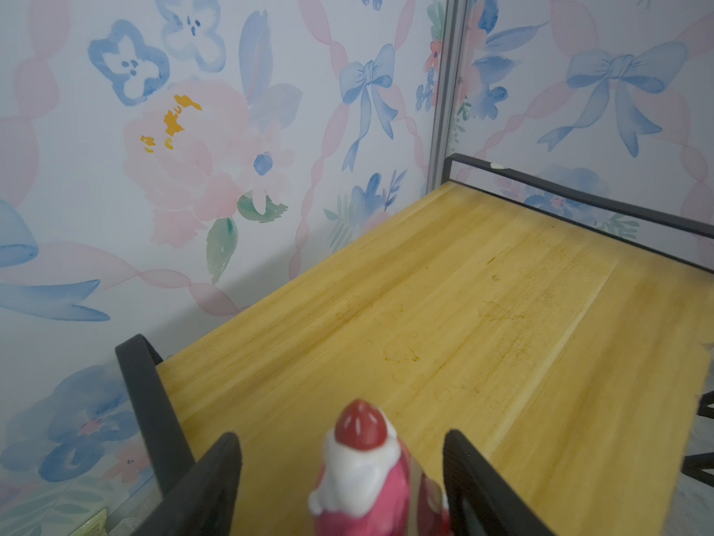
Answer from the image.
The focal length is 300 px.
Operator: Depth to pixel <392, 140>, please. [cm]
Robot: Approx. 63.1 cm.
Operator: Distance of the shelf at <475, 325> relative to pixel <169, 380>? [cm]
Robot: Approx. 17.3 cm.
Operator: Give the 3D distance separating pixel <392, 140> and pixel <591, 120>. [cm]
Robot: Approx. 35.3 cm.
